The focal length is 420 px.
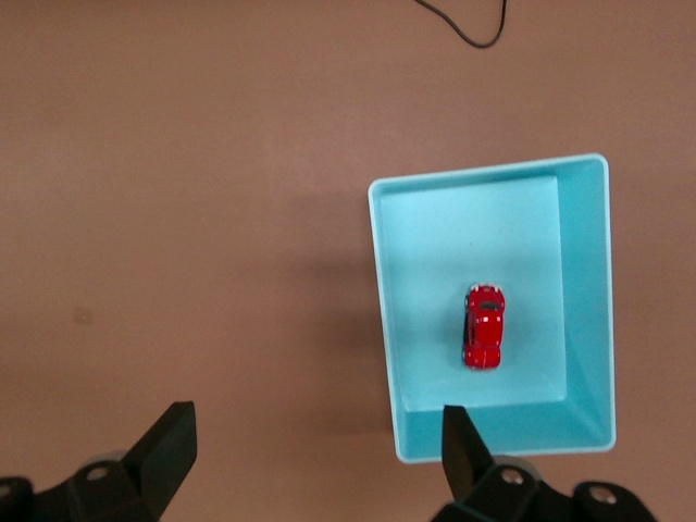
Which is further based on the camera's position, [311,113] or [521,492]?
[311,113]

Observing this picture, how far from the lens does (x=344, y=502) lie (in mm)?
594

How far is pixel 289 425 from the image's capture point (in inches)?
23.02

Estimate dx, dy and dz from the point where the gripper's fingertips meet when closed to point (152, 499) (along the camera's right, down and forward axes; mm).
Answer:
(-45, 7, -47)

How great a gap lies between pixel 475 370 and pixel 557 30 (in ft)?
1.402

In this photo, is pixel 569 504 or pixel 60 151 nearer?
pixel 569 504

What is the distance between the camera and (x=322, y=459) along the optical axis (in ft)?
1.928

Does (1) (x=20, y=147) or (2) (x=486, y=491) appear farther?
(1) (x=20, y=147)

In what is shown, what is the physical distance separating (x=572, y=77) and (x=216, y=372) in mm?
591

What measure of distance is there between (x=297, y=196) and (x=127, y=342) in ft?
1.039

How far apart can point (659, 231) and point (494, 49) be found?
11.83 inches

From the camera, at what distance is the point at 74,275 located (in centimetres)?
57.9

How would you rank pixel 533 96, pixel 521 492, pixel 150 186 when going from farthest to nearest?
pixel 150 186 → pixel 533 96 → pixel 521 492

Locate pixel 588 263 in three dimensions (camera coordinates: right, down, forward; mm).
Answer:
(264, 1, 464)

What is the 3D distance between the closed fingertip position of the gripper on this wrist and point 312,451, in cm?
47.3

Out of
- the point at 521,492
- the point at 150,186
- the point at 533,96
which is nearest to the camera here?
the point at 521,492

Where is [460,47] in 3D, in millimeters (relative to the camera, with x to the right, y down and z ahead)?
(132, -259, 502)

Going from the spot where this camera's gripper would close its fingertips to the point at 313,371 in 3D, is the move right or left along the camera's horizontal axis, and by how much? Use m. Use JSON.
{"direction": "left", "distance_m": 0.039}

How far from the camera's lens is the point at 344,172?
0.533m

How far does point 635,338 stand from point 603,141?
0.826ft

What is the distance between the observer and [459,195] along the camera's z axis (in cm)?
52.5

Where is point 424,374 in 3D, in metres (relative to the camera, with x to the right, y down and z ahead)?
(0.099, 0.150, 0.562)

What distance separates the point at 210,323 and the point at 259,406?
0.134 m

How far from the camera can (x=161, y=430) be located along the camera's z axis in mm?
128

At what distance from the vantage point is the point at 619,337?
534 millimetres

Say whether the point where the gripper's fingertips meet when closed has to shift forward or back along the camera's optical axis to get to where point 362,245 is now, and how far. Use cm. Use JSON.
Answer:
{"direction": "forward", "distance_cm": 38.0}

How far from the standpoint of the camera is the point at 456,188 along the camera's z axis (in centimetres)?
52.4
